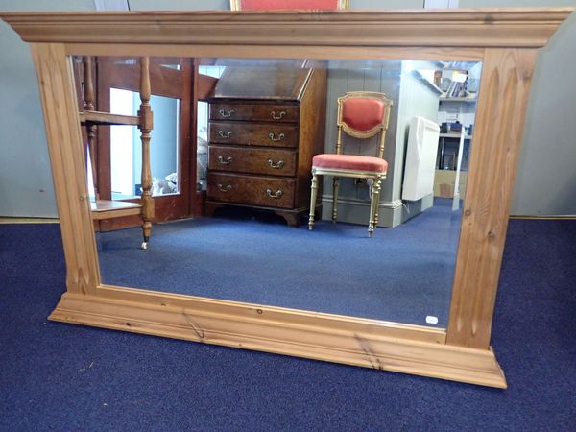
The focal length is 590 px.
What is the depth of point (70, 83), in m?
1.327
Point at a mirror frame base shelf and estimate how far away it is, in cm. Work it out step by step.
Location: (287, 333)
Endpoints: (60, 302), (502, 372)
Apparent span = √((502 − 60)² + (372 − 302)²) = 448 px
Actual span ≈ 98.6 cm
Distance from the camera = focal length × actual span / apparent span = 590 × 98.6 / 448 = 129.9 cm
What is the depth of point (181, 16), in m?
1.231
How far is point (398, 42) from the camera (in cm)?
117.8
